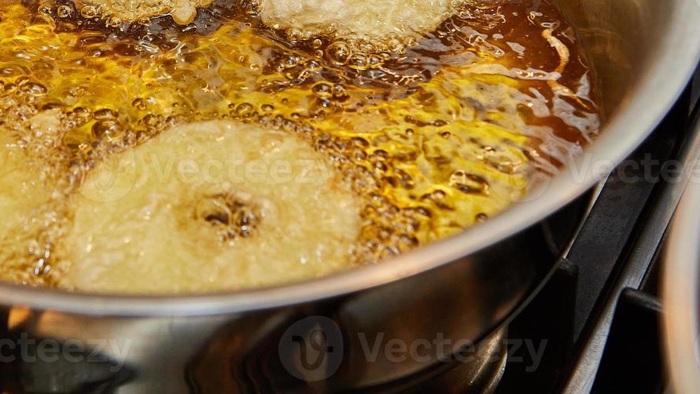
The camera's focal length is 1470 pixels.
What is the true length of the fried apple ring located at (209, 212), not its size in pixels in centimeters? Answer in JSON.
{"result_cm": 7.6}
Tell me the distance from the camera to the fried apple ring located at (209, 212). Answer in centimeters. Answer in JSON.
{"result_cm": 38.8}
